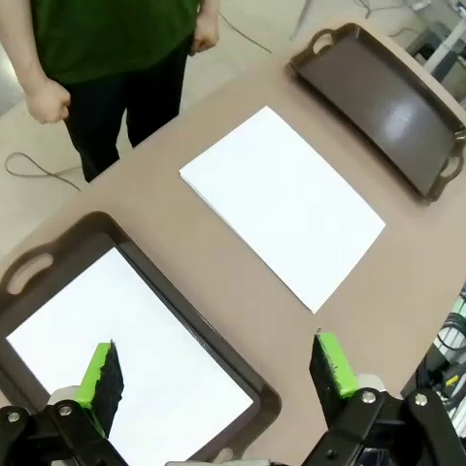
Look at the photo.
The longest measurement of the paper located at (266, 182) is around 299 millimeters.
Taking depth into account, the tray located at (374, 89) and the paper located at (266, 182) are 353 millimeters apart.
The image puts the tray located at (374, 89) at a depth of 632 millimeters.
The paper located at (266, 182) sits 553 millimeters from the camera.
